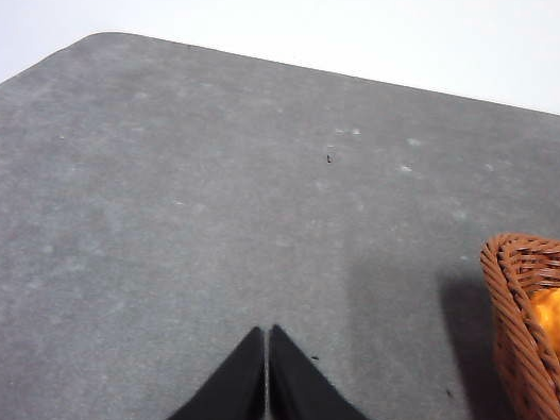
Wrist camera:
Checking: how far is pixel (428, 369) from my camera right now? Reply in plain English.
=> It's 0.280 m away.
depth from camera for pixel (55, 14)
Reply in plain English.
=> 0.712 m or so.
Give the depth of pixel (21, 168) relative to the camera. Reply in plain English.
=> It's about 0.382 m away.
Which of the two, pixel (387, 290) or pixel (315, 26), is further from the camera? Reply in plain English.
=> Pixel (315, 26), by depth.
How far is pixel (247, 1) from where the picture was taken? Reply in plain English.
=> Close to 0.683 m.
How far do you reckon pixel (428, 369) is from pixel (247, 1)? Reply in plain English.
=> roughly 0.571 m
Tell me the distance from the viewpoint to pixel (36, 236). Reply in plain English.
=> It's 0.320 m away.
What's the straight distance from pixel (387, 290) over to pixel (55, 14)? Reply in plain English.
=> About 0.649 m, straight-line.
